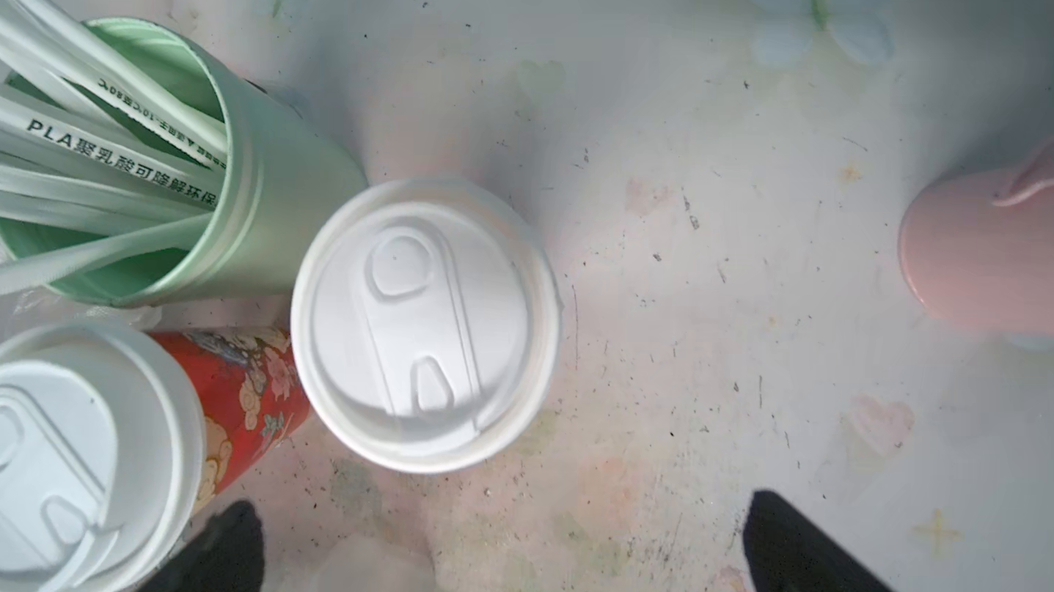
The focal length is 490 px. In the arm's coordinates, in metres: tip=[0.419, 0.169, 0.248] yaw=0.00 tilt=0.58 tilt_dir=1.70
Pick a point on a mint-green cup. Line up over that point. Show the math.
Mint-green cup: at (290, 174)
Going straight down, the gripper lands at: (509, 437)
Offset right in the picture ≈ -0.105 m
Offset up in the picture ≈ 0.091 m
Picture right, in the arm's axes = (cos(yaw), sin(yaw)) = (cos(0.00), sin(0.00)) = (1.000, 0.000)
Picture up, in the arm's axes = (-sin(yaw), cos(yaw)) = (0.000, 1.000)
Move = offset right × picture right + offset up × picture up = -0.105 × (1.000, 0.000) + 0.091 × (0.000, 1.000) = (-0.105, 0.091) m
Goal = tip + move = (0.419, 0.169) + (-0.105, 0.091) = (0.314, 0.260) m
Length of the move = √((-0.105)² + 0.091²) = 0.139 m
Already lined up (within 0.02 m)? 0.139 ≥ 0.02, so no
